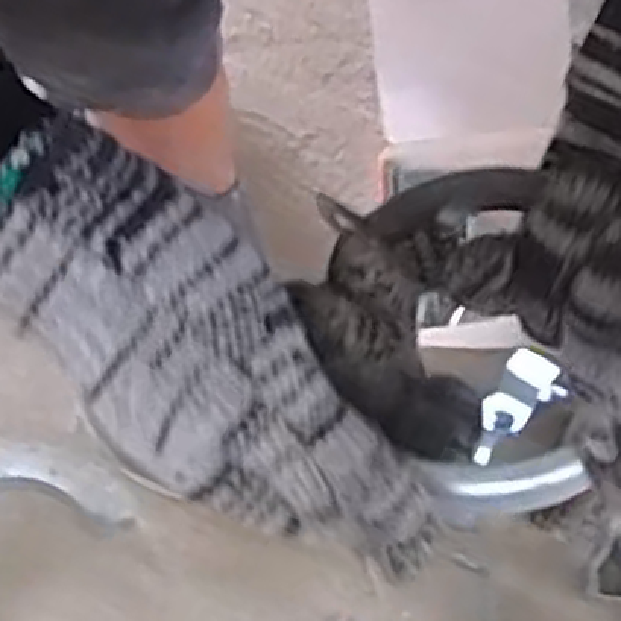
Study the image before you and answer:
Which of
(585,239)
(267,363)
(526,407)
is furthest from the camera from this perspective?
(526,407)

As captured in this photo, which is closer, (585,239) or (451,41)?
(585,239)

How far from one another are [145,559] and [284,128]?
25.6cm

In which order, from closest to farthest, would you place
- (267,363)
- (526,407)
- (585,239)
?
(267,363), (585,239), (526,407)

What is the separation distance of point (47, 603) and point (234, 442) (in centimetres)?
32.3

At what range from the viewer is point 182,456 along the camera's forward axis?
0.912 ft

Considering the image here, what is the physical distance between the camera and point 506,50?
60.8 centimetres

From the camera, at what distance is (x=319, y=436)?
0.270 metres

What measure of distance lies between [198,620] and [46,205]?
0.333 m

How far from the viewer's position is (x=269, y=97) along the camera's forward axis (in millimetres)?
645

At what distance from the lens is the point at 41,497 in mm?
564

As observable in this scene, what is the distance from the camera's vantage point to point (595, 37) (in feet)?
0.998

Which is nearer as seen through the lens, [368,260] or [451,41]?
[368,260]

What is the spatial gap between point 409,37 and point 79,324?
1.243 feet

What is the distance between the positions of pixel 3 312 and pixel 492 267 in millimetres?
133

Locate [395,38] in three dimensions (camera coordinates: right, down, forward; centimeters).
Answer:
(4.5, -14.5, 60.1)

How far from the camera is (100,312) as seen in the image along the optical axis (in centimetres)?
26.8

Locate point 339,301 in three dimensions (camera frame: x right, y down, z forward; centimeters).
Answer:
(0.8, -0.2, 30.5)

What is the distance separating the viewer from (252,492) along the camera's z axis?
0.292 metres

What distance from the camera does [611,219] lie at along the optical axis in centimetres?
29.6

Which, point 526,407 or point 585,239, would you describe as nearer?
point 585,239

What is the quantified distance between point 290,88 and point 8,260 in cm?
39.7

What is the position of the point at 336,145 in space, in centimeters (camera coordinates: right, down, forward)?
(1.4, -9.4, 63.7)
